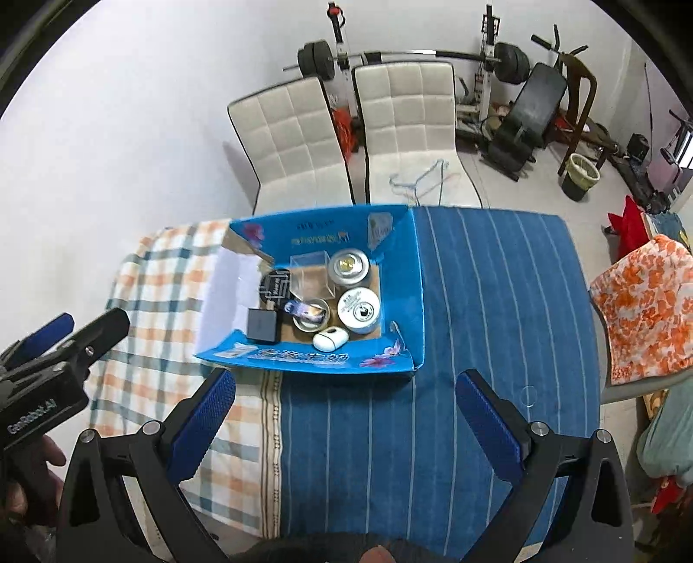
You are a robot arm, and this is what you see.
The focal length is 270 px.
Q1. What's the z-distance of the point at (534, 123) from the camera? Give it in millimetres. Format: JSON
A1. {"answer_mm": 1078}

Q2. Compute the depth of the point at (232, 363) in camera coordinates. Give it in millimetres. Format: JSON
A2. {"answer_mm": 348}

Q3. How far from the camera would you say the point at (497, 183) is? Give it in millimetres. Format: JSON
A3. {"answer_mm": 1395}

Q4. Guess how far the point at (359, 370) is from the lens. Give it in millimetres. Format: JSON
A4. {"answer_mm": 311}

